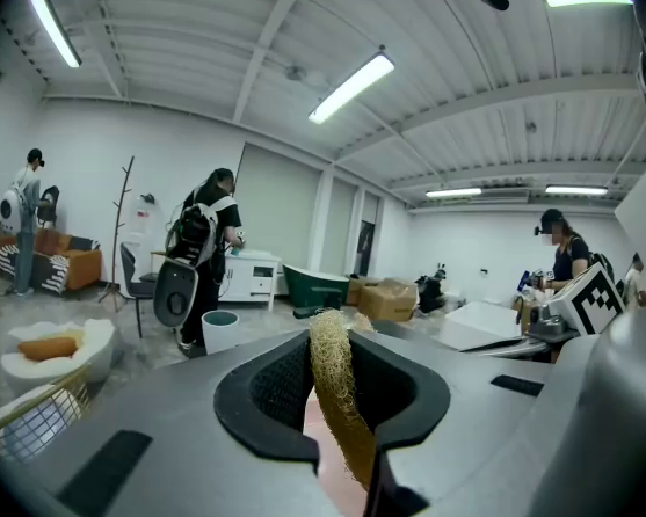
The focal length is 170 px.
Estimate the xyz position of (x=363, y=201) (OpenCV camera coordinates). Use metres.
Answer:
(0.950, -1.337, 3.904)

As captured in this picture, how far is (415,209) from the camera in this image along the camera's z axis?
450.8 centimetres

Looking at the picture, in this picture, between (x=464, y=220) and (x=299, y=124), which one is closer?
(x=299, y=124)

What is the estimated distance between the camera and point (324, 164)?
3225mm

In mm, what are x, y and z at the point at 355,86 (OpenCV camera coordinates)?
(297, -1582, 1178)

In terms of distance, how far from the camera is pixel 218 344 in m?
0.327

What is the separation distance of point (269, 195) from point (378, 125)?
6.816 ft

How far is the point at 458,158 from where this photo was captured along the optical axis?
2283mm

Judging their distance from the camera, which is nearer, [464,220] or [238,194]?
[238,194]

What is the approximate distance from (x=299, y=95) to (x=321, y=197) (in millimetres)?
1844

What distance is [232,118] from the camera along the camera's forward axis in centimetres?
201.3

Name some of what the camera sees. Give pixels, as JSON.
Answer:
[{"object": "tan loofah sponge", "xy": [338, 395]}]

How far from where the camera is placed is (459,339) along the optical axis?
4.569 feet

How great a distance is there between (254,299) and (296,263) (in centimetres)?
118.6

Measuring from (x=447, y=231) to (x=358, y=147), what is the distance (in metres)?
3.300

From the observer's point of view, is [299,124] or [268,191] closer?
[299,124]

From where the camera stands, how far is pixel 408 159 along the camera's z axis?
2783 millimetres

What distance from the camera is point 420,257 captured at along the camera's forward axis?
467.9 centimetres
